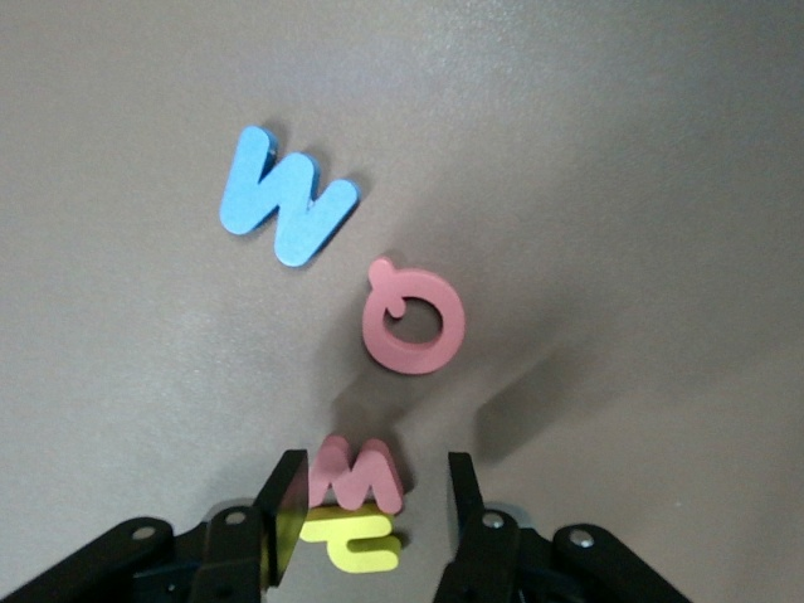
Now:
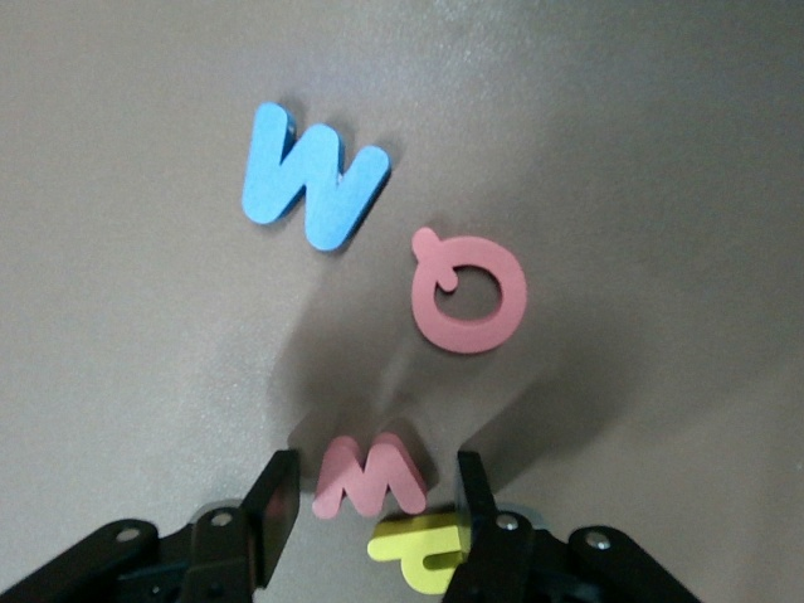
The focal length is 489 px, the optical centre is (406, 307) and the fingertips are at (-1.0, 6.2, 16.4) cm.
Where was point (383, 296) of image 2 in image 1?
[339, 311]
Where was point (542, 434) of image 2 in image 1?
[481, 440]
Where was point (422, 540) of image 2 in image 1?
[349, 526]
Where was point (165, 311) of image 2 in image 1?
[140, 297]
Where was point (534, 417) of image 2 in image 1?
[470, 427]
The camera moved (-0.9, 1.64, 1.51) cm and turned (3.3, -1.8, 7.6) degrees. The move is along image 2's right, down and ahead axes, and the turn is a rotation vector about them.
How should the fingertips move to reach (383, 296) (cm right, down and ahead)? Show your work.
In image 1: (339, 311)
Lens distortion: small
With the camera's turn undone = (339, 311) rotated by (-3.3, 1.8, -7.6) degrees = (357, 347)
Parallax in y = 347 - 296 = 51 px
Pixels from centre = 347 - 307 = 40 px
Depth = (focal length × move down - pixels from centre × move ahead) / parallax = (489 × 1.64 - 40 × 1.51) / 51 = (801.96 - 60.4) / 51 = 741.56 / 51 = 14.5 cm
Right of the camera = (x - centre x) × depth / focal length = (383 - 406) × 14.5 / 489 = -0.7 cm
Down from the camera = (y - centre y) × depth / focal length = (296 - 307) × 14.5 / 489 = -0.3 cm
Offset = (right, down, depth) - fingertips = (-0.7, -0.3, 14.5) - (-1.0, 6.2, 16.4) = (0.3, -6.5, -1.9) cm
Would the fingertips close on that exact spot? no
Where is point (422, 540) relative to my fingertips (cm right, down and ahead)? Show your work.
In image 1: (349, 526)
Lens distortion: small
With the camera's turn undone = (349, 526) rotated by (-3.3, 1.8, -7.6) degrees = (395, 565)
Parallax in x = 395 - 422 = -27 px
Pixels from centre = 395 - 406 = -11 px
Depth = (focal length × move right - pixels from centre × move ahead) / parallax = (489 × (-0.9) - (-11) × 1.51) / (-27) = (-440.1 - (-16.61)) / (-27) = -423.49 / (-27) = 15.7 cm
Right of the camera = (x - centre x) × depth / focal length = (422 - 406) × 15.7 / 489 = 0.5 cm
Down from the camera = (y - centre y) × depth / focal length = (540 - 307) × 15.7 / 489 = 7.5 cm
Offset = (right, down, depth) - fingertips = (0.5, 7.5, 15.7) - (-1.0, 6.2, 16.4) = (1.5, 1.3, -0.7) cm
Would the fingertips close on that exact spot? maybe
